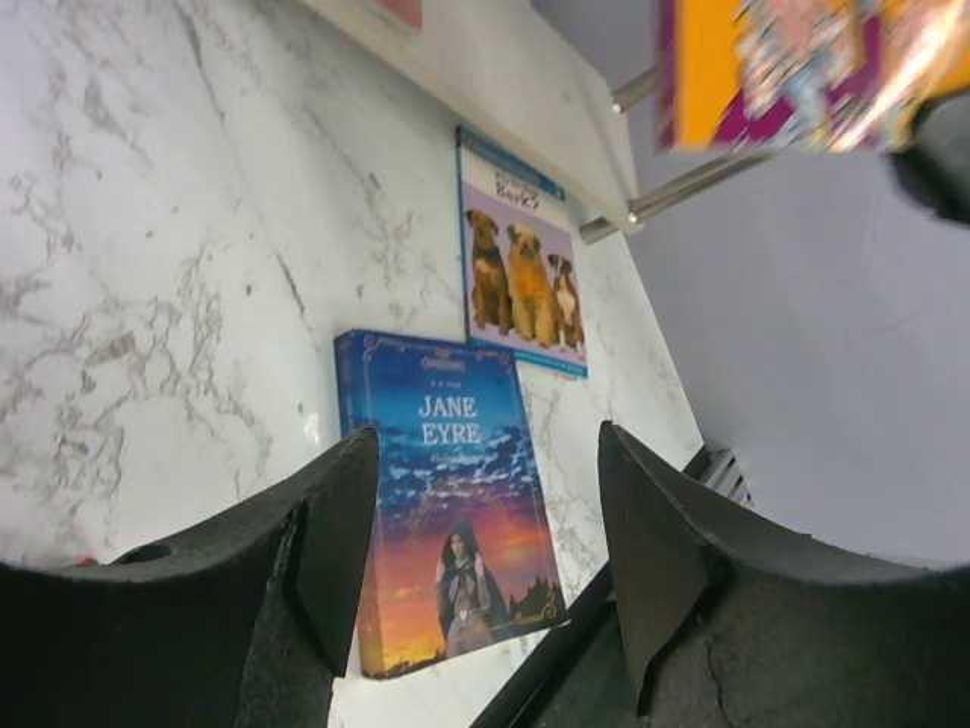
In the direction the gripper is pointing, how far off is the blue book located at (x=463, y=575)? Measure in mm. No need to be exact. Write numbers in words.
Sixty-one millimetres.

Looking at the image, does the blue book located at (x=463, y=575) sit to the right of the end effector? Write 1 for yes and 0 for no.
0

